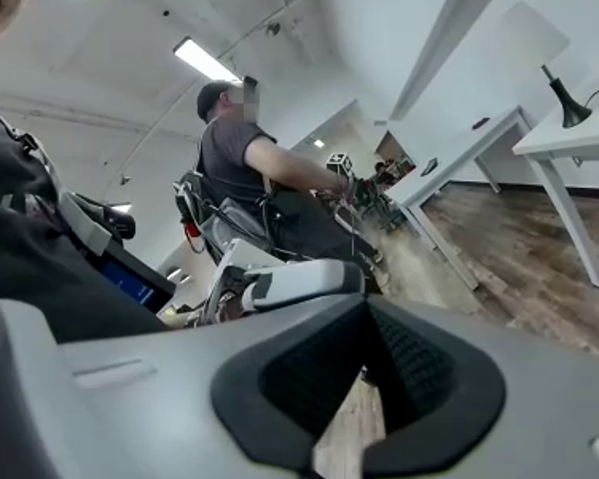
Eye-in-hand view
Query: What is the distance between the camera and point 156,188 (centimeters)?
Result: 423 centimeters from the camera.
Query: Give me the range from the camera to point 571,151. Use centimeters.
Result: Depth: 33 centimeters.
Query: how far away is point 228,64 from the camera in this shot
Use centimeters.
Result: I'd say 262 centimeters.
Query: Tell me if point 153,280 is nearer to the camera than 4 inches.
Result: No
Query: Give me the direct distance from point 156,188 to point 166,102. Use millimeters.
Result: They're about 1801 millimeters apart.
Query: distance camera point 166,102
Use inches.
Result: Point 166,102 sits about 112 inches away.
